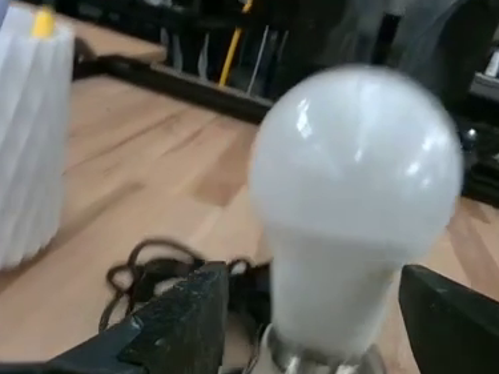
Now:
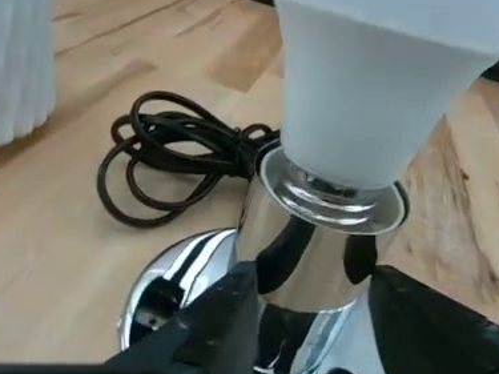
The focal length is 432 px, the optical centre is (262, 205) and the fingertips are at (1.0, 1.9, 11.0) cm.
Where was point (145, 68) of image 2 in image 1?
[135, 187]
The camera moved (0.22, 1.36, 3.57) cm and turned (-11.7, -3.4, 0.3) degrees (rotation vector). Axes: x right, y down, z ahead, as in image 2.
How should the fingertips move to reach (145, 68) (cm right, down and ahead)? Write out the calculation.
In image 1: (135, 187)
Lens distortion: small
With the camera's turn undone = (135, 187) rotated by (11.7, 3.4, -0.3) degrees = (159, 98)
Parallax in y = 98 - 68 = 30 px
Pixels from centre = 98 - 205 = -107 px
Depth = (focal length * move down - pixels from centre * move ahead) / parallax = (432 * 1.36 - (-107) * 3.57) / 30 = (587.52 - (-381.99)) / 30 = 969.51 / 30 = 32.3 cm
Right of the camera = (x - centre x) * depth / focal length = (145 - 262) * 32.3 / 432 = -8.7 cm
Down from the camera = (y - centre y) * depth / focal length = (68 - 205) * 32.3 / 432 = -10.2 cm
Offset = (right, down, depth) - fingertips = (-8.7, -10.2, 32.3) - (1.0, 1.9, 11.0) = (-9.7, -12.1, 21.3) cm
Between the fingers? no
